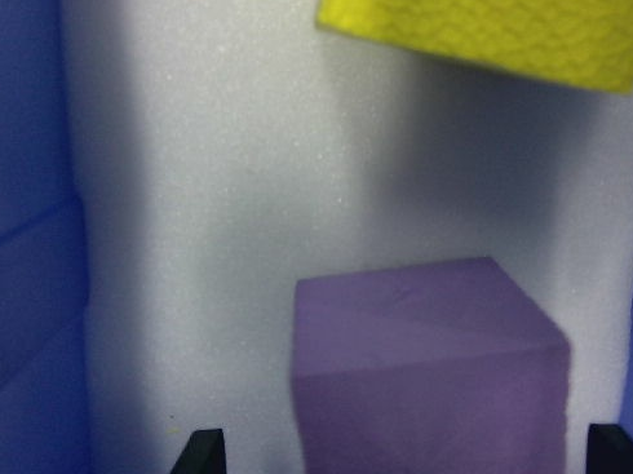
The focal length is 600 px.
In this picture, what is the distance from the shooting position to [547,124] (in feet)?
0.554

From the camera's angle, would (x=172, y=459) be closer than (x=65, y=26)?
No

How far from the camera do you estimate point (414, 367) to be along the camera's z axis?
12.5cm

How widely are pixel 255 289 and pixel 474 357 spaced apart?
79 millimetres

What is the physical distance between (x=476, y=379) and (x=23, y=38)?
13.0cm

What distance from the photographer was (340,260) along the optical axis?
18.1cm

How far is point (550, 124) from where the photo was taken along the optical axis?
0.553 ft

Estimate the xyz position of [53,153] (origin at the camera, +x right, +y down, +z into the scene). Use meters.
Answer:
(-0.069, -0.022, 0.161)

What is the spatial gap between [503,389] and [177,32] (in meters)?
0.123

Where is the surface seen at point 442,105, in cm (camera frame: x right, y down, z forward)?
(3.6, -3.8, 16.8)

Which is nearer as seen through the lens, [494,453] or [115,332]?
[494,453]

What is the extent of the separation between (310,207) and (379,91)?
0.039 metres

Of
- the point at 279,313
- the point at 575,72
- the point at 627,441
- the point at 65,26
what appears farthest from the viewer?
the point at 279,313

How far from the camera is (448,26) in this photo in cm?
10.3

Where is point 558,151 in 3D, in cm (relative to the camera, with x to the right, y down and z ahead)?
(7.1, -2.5, 17.1)

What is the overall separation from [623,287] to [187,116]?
5.58 inches

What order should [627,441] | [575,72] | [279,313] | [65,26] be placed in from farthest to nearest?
1. [279,313]
2. [65,26]
3. [627,441]
4. [575,72]

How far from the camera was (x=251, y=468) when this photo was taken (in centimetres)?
20.0

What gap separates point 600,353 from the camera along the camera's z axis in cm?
18.8

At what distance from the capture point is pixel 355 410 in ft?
0.420

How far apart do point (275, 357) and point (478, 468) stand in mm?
77

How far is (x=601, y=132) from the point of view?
169 mm

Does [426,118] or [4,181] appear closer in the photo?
[4,181]
